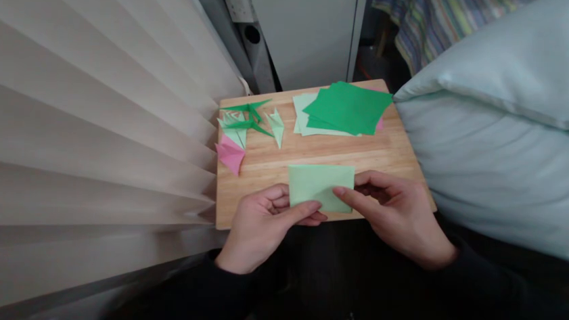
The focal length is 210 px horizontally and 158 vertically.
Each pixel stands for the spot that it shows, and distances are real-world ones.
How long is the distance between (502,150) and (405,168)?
140 millimetres

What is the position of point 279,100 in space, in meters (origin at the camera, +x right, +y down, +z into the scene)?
(-0.011, -0.187, 0.519)

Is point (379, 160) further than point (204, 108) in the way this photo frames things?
No

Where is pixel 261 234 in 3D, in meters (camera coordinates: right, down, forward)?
(-0.022, 0.099, 0.212)

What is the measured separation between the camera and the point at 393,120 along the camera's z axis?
445 millimetres

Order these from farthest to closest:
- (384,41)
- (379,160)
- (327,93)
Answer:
(384,41)
(327,93)
(379,160)

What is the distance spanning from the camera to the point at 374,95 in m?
0.48

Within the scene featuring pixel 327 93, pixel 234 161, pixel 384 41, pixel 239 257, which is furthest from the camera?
pixel 384 41

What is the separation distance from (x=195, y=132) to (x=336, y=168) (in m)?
0.33

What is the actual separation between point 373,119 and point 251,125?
0.27m

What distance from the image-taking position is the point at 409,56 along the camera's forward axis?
0.67m

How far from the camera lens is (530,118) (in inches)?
11.28

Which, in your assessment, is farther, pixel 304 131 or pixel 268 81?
pixel 268 81

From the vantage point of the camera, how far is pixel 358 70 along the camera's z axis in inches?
38.71

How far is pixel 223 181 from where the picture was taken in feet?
1.47

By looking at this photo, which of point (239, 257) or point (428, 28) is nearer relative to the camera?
point (239, 257)

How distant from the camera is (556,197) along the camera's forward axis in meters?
0.25

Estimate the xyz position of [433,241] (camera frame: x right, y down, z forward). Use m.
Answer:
(0.130, 0.095, 0.175)

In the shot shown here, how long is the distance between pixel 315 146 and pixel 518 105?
1.051 feet

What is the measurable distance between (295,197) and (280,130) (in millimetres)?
272

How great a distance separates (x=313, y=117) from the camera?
0.48 meters

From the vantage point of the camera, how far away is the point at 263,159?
1.499 feet

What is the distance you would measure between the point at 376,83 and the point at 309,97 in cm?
16.1
